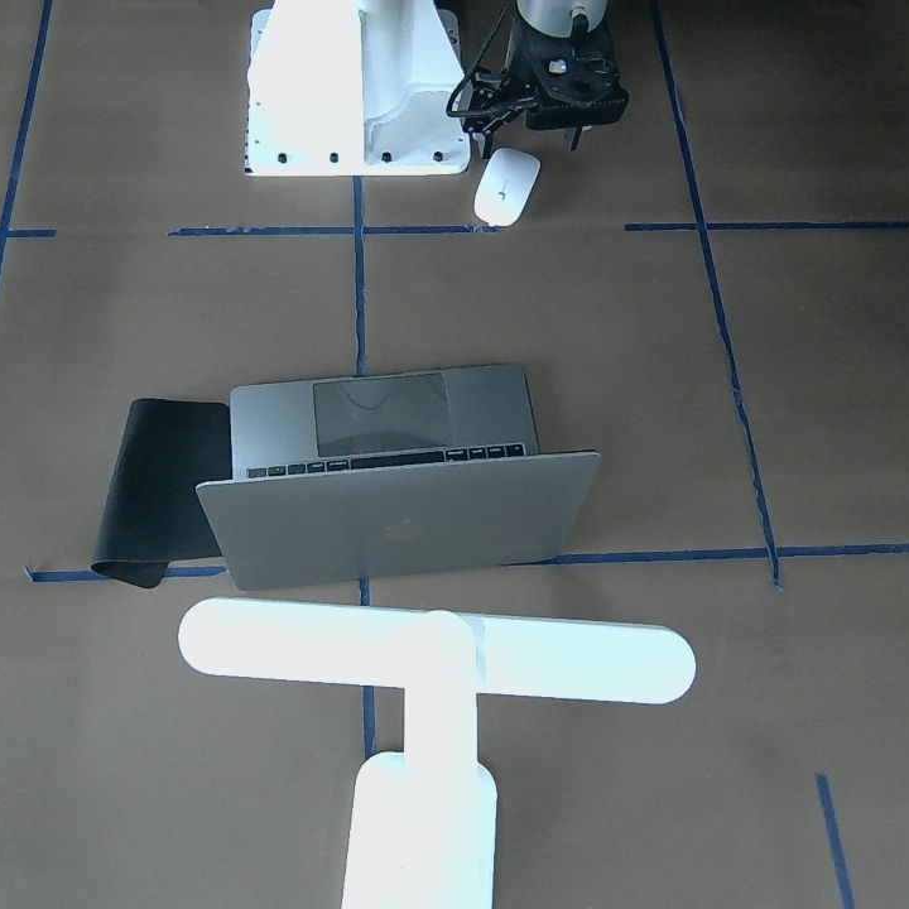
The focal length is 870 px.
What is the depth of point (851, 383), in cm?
94.5
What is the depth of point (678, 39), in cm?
114.0
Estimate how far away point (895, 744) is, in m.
0.785
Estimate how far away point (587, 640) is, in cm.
46.8
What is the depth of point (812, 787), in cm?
76.7
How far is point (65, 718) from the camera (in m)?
0.770
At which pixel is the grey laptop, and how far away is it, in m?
(330, 482), 0.650 m
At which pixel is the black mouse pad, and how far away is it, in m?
(154, 516), 0.838 m
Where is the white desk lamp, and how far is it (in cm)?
(422, 828), 42.3 cm
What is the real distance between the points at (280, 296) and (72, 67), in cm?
42.5
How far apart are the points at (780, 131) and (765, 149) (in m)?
0.036
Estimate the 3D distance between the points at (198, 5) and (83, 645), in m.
0.830
